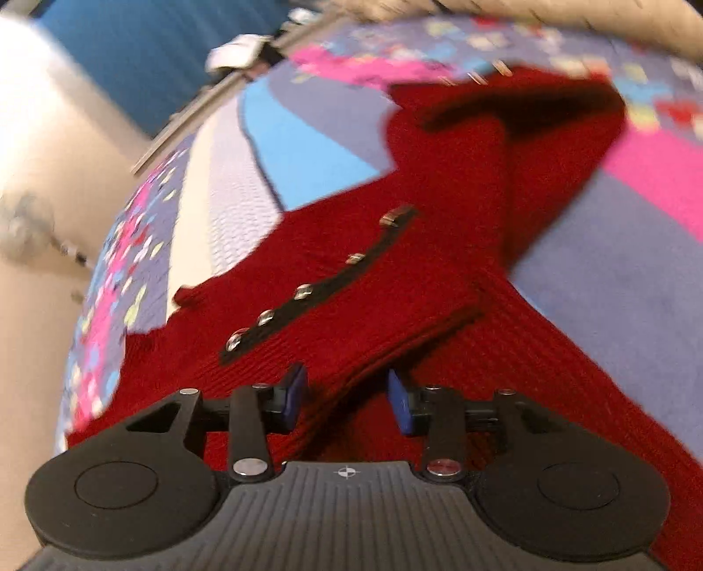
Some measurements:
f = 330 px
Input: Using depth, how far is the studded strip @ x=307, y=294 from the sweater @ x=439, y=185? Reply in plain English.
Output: Looks like 10.2 cm.
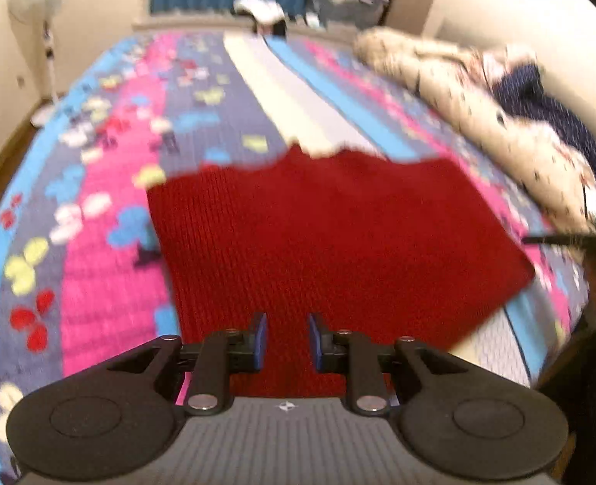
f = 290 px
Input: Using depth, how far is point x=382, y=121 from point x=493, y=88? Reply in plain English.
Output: Looks like 90.7 cm.
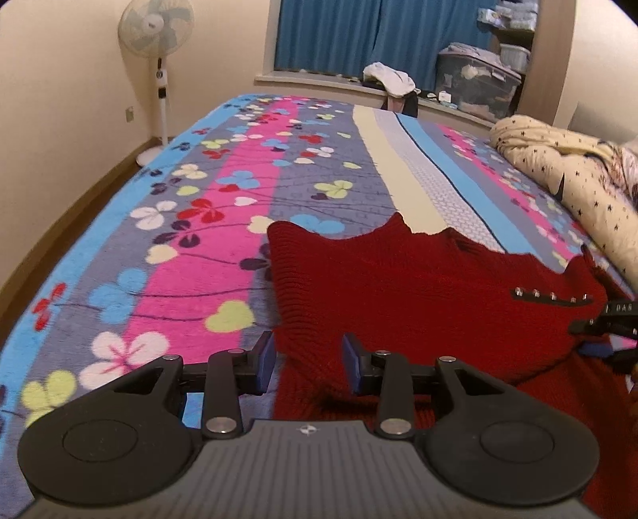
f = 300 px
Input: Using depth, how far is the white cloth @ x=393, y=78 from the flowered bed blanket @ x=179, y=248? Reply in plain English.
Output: Looks like 189.5 cm.
